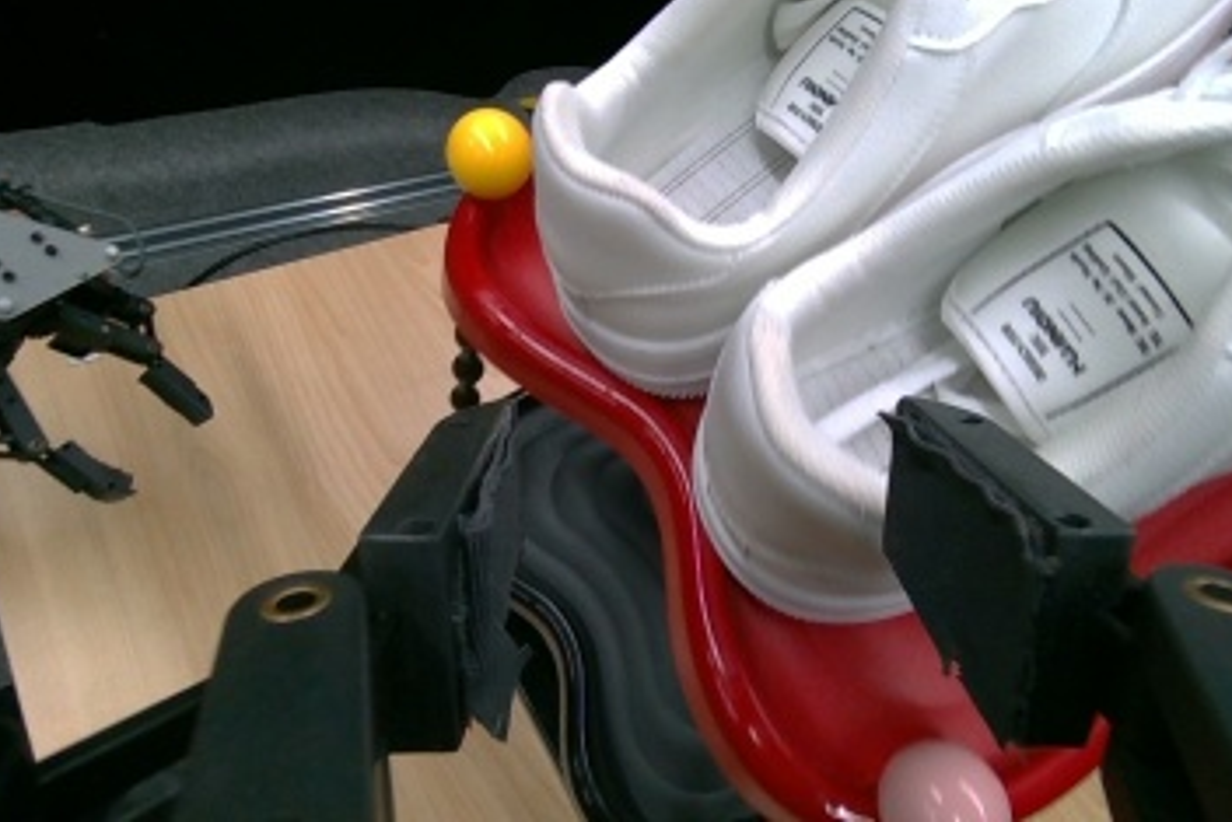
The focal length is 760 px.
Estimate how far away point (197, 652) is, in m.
0.470
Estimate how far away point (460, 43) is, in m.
1.483
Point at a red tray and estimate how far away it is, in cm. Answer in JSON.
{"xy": [813, 694], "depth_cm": 22.2}
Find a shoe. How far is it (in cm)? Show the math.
Position in the image: (1118, 288)
Opposite edges: (996, 151), (1144, 514)
Size in the image = sqrt((1144 - 996)**2 + (514 - 151)**2) = 392 px
Real size ~ 8.4 cm
Depth = focal length * real size / size in the image = 760 * 8.4 / 392 = 16.3 cm
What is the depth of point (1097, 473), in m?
0.154
